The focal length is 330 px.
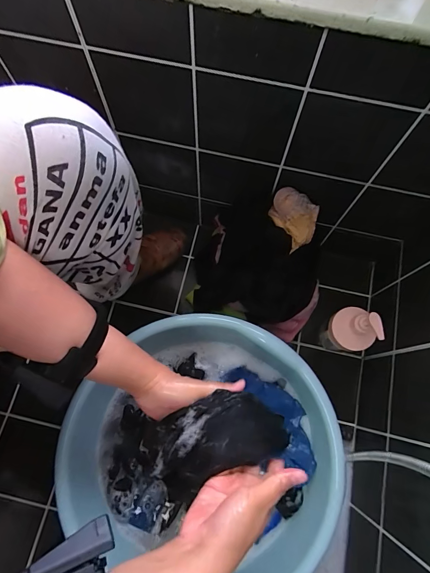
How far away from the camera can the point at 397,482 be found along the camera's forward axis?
0.496m

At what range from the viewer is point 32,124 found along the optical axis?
0.287 metres

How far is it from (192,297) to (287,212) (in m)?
0.297

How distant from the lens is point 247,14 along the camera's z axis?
35.7 centimetres

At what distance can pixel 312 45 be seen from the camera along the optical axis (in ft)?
1.222

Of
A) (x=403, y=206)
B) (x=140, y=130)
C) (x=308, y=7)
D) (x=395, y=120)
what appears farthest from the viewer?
(x=403, y=206)

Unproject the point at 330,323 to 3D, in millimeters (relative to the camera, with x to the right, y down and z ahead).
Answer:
(230, 75, 651)

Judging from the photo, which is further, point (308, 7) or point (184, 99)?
point (184, 99)

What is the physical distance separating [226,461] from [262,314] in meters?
0.346

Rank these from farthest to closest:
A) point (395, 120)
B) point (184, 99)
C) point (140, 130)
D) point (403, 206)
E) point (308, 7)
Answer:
point (403, 206) → point (140, 130) → point (184, 99) → point (395, 120) → point (308, 7)

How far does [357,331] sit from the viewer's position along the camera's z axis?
614 millimetres

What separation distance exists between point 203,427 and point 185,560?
0.128m

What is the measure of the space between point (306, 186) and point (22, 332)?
493 millimetres

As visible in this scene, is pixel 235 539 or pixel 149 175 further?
pixel 149 175

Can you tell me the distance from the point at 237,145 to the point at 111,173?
274 millimetres

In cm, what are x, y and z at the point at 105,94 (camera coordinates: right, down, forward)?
(-16.7, -29.0, 50.0)

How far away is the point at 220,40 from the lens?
391 millimetres

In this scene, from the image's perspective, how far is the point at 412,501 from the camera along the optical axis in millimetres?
469

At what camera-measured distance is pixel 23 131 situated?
0.945 ft

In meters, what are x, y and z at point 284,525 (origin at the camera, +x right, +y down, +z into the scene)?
(0.116, 0.402, 0.534)

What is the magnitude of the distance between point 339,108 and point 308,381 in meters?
0.406

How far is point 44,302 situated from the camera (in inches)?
12.73

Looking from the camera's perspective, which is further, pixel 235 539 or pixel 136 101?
pixel 136 101
